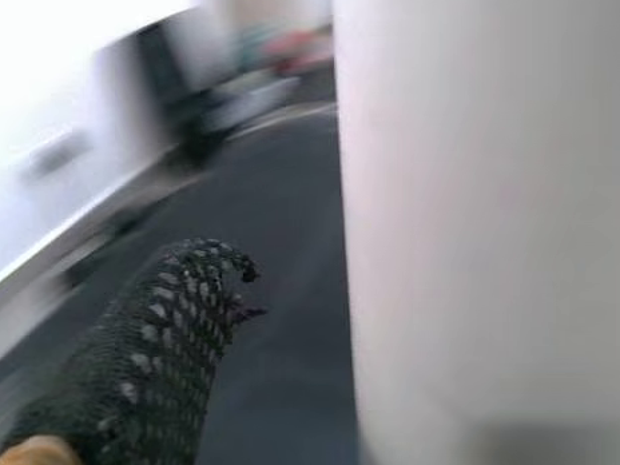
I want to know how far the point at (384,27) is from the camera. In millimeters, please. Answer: approx. 51 millimeters
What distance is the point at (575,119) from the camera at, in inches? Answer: approx. 1.9 inches
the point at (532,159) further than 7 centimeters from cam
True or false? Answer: false
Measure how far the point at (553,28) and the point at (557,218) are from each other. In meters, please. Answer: approx. 0.026 meters
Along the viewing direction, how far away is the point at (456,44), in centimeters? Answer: approx. 4.8 centimeters
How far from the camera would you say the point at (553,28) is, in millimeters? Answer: approx. 46 millimeters
